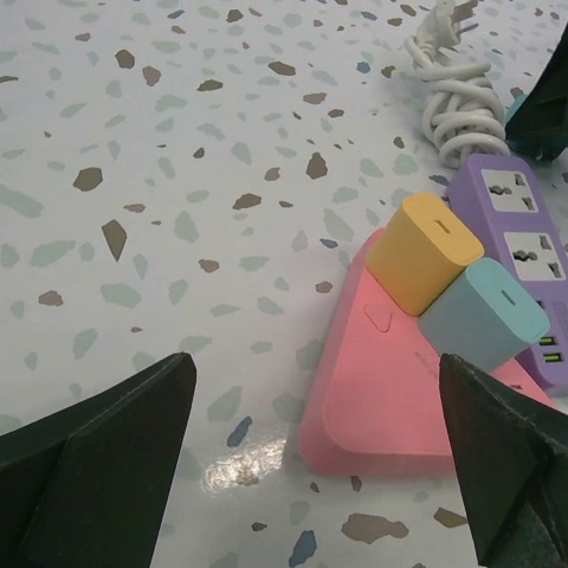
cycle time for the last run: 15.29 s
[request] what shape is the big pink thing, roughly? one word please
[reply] triangle
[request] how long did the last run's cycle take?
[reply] 15.29 s
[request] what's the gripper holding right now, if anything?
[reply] nothing
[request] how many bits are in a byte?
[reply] eight bits
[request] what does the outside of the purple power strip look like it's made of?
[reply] it looks like it's made of plastic.
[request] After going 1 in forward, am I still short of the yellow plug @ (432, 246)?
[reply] Yes
